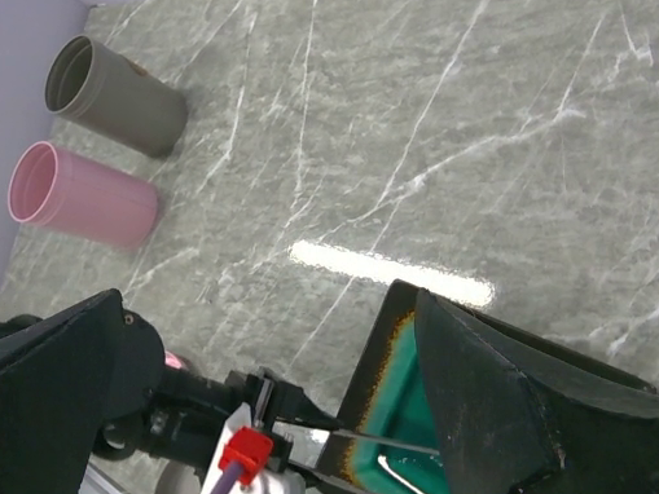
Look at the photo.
How wide must the gripper open to fit around the grey container at (113, 97)? Answer in cm.
About 10.3 centimeters.

Measure longest side of the grey container at (113, 97). Answer in cm.
About 18.7 centimeters.

I need the actual distance from the pink container at (80, 201) to the grey container at (113, 97), not the on-screen one. Answer in cm.
About 13.5 centimeters.

